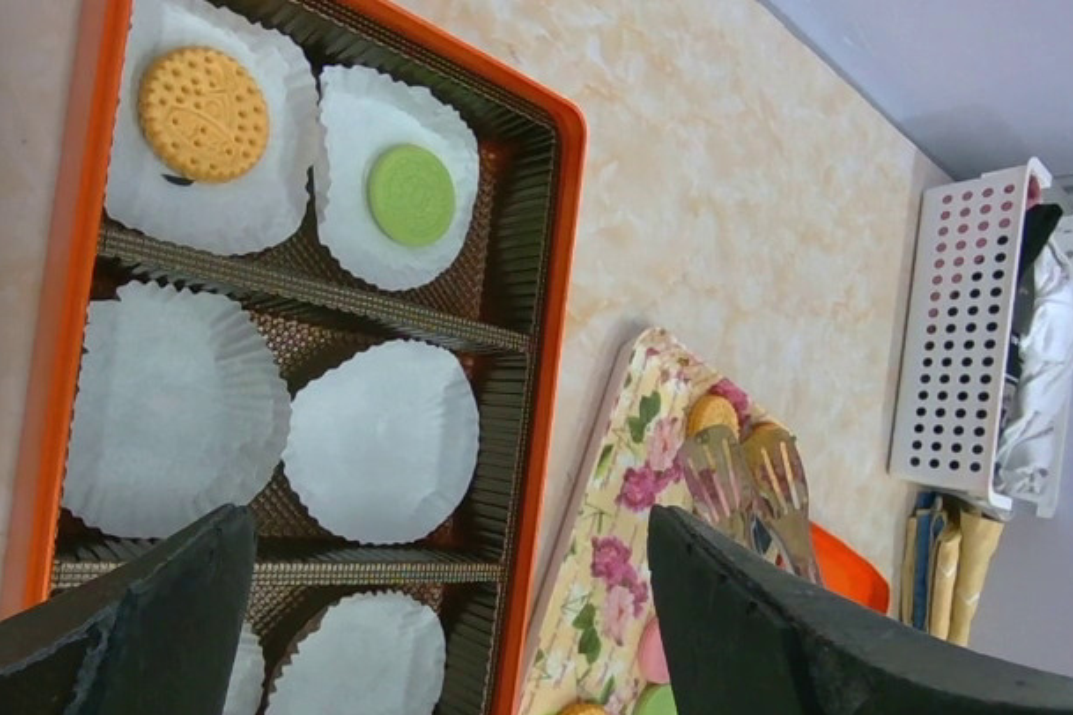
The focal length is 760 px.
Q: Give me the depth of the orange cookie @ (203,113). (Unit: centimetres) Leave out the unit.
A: 28.1
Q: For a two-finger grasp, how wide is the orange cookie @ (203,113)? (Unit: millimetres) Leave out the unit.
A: 48
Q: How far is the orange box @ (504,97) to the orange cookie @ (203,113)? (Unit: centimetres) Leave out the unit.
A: 12.8
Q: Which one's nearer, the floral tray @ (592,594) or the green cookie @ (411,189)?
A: green cookie
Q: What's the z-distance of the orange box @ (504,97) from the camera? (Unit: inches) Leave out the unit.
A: 13.0
